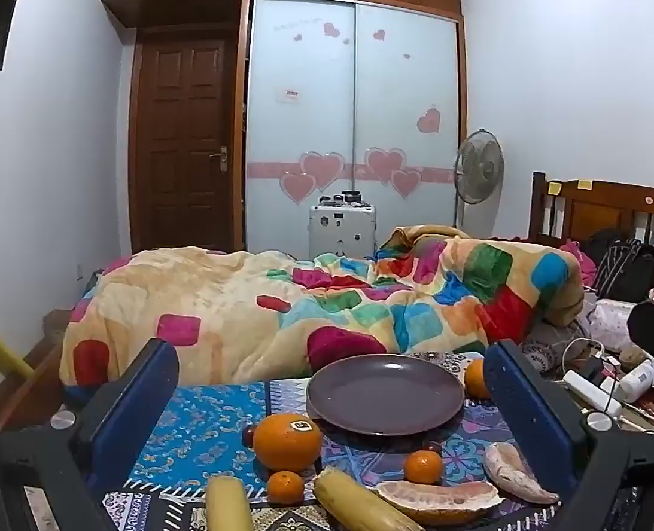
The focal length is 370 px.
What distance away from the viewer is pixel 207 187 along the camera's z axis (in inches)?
105.65

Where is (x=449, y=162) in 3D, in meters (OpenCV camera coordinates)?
(0.847, -0.702, 2.380)

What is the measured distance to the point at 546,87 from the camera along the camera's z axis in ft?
4.947

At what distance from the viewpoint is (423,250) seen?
1.178 meters

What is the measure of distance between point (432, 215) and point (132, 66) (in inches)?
102.11

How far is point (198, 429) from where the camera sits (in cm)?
38.1

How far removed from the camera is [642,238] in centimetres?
107.3

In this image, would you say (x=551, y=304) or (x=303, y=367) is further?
(x=551, y=304)

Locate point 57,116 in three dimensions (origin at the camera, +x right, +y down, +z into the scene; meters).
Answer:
(-1.461, -0.766, 1.461)

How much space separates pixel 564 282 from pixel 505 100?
160.7cm

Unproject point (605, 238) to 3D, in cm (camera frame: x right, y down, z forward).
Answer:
(109.4, -8.2, 114.0)

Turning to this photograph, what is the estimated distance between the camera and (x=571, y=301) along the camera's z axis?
0.801m

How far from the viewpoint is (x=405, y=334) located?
773 millimetres

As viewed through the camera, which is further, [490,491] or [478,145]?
[478,145]

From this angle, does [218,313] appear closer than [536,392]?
No

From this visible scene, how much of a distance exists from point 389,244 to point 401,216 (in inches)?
39.85

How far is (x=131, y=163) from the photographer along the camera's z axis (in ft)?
8.247

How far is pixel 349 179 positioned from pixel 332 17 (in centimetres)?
110.4

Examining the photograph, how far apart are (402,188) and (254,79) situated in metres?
1.190

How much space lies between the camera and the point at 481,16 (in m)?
1.903

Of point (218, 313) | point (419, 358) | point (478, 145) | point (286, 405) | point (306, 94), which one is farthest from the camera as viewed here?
point (306, 94)

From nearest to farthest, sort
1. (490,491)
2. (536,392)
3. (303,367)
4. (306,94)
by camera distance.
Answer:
(536,392) < (490,491) < (303,367) < (306,94)

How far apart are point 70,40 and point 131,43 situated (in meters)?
1.009
